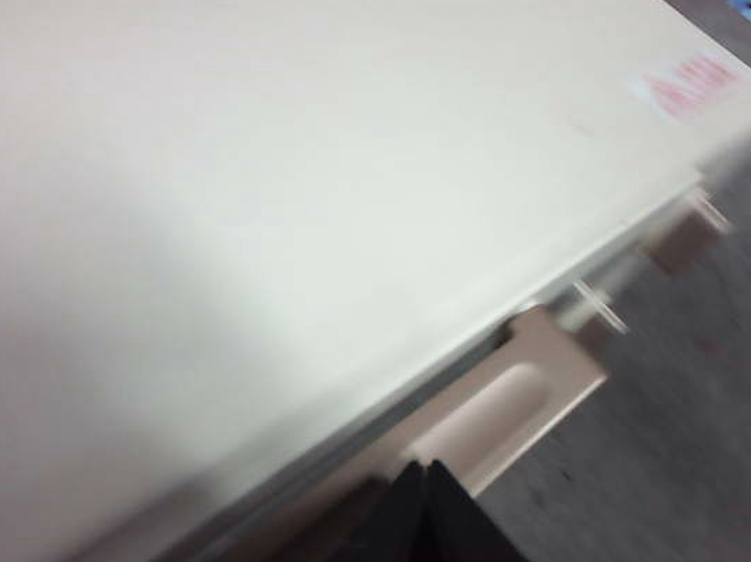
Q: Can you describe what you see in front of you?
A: A large, smooth, whitish panel fills most of the view, with a small pinkish-red mark near its far right corner. Along its lower edge is a beige or pinkish part with a rounded recess, and a dark grey surface lies beyond it. The dark tips of what is probably my gripper show at the bottom.
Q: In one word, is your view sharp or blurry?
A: Blurry
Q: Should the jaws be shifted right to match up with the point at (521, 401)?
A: Yes
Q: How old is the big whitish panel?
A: I can't tell from the photo.
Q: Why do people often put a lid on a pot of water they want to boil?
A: The lid traps heat, so the water boils faster.
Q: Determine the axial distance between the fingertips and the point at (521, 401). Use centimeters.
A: 2.2
